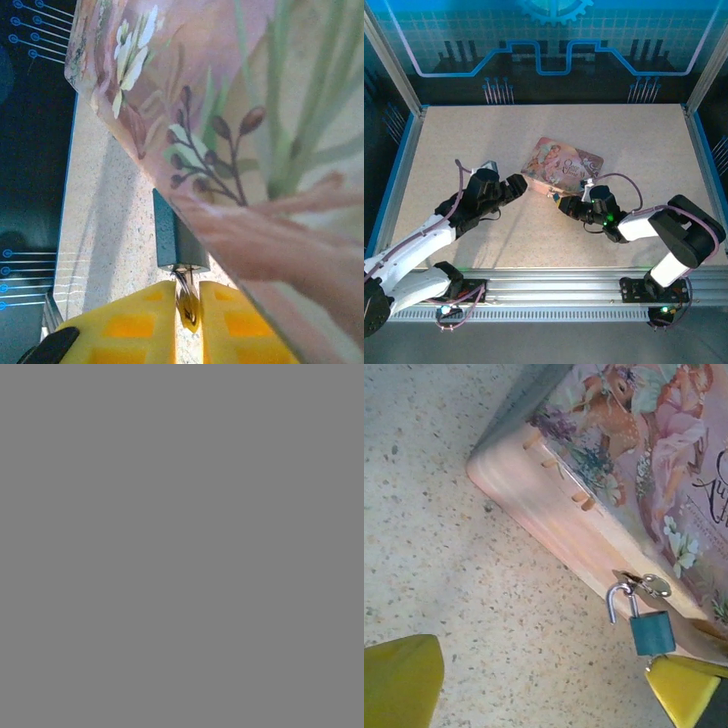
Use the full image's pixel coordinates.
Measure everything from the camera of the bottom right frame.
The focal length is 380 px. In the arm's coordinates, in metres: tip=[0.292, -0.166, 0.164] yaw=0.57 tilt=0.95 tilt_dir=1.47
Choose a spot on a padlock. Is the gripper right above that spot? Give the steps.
Padlock: pixel (651, 631)
Where the gripper would land: (406, 623)
Offset right in the image ~ 0.119 m
Offset up in the image ~ -0.005 m
Image right, in the arm's axes = (cos(yaw), sin(yaw)) = (cos(0.57), sin(0.57)) = (0.842, 0.540)
Image up, in the arm's axes = (-sin(yaw), cos(yaw)) = (-0.540, 0.842)
Move = offset right * image right + offset up * image up = 0.119 * (0.842, 0.540) + (-0.005) * (-0.540, 0.842) = (0.103, 0.060) m
Goal = tip + move = (0.292, -0.166) + (0.103, 0.060) = (0.395, -0.106) m
Length of the move = sqrt(0.103**2 + 0.060**2) = 0.119 m
Lined up (within 0.02 m)? 0.119 >= 0.02, so no
